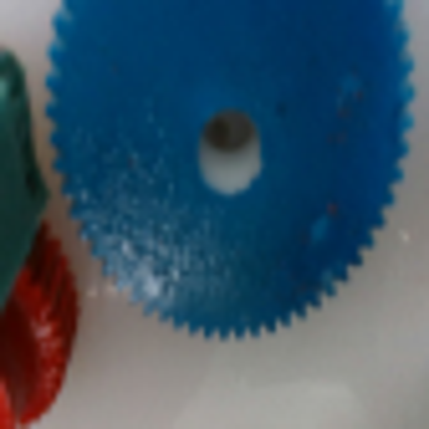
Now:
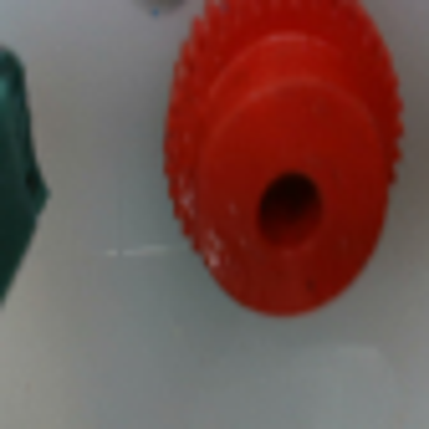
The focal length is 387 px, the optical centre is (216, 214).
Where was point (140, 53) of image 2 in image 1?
out of view
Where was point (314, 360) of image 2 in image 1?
[346, 349]
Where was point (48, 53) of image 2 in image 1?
out of view
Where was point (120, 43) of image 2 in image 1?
out of view
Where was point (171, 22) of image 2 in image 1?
out of view
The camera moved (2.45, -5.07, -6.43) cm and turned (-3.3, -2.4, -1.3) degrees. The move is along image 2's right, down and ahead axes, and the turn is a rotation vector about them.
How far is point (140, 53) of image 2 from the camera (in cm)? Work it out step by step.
Match in image 1: out of view, so can't triangulate
Depth ≈ 31.6 cm
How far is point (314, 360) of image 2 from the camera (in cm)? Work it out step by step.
Match in image 1: (346, 349)
Lens distortion: too large to triangulate
Depth ≈ 39.8 cm
